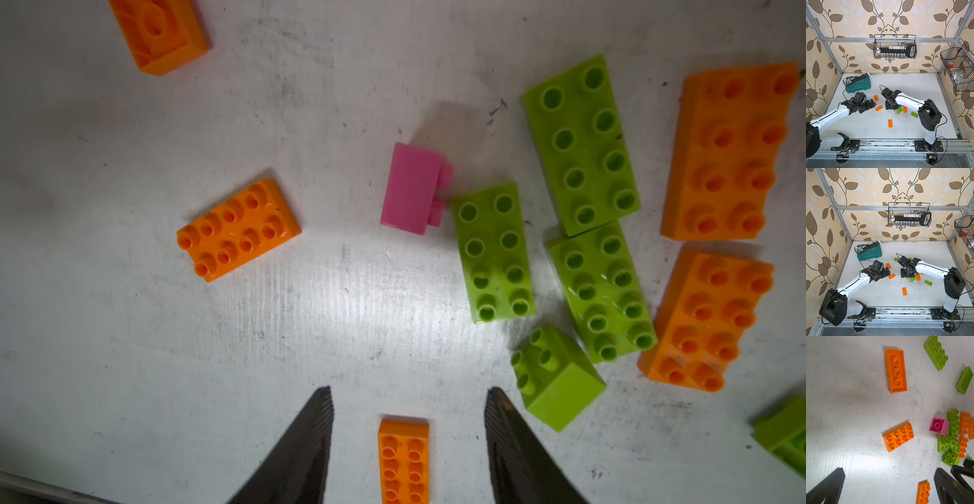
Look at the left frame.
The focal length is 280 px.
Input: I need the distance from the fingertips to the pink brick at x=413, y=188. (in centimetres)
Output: About 7.6 centimetres
